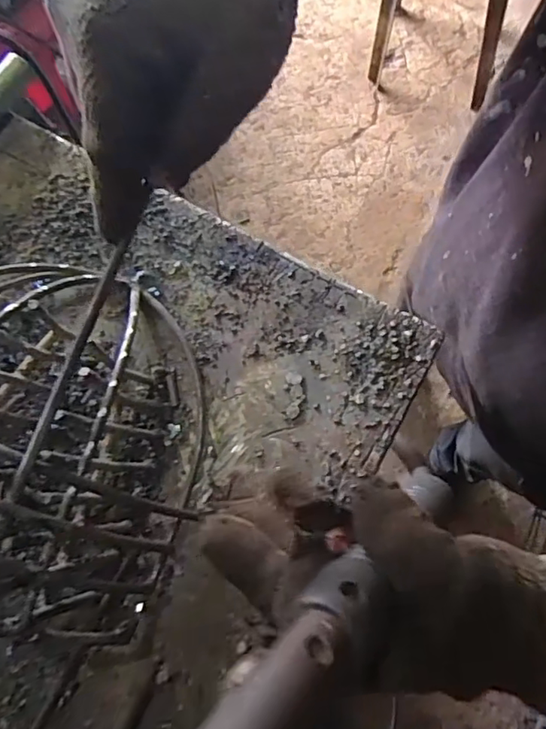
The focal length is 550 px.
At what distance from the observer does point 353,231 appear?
53.82 inches

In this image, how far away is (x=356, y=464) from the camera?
1.129ft

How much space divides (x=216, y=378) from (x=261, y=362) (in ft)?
0.101

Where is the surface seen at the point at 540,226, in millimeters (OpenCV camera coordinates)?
(125, -66, 235)

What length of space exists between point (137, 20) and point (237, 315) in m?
0.212

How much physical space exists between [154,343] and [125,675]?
191mm

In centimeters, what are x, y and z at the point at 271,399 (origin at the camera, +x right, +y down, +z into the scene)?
(0.4, 1.8, 36.4)

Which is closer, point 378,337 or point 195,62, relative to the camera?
point 195,62

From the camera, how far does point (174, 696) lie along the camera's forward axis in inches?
12.99

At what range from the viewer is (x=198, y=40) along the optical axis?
19.5 cm

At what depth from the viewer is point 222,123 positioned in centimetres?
21.9

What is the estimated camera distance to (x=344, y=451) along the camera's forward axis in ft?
1.141

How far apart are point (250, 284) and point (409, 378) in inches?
4.97

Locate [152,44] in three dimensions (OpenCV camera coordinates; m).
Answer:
(-0.041, -0.116, 0.192)

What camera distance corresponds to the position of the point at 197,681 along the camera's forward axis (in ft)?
1.079

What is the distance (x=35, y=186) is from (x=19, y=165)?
1.00 inches

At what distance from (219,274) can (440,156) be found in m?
1.243

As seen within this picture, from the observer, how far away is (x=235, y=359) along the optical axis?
1.227 feet

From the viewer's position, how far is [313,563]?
251 mm
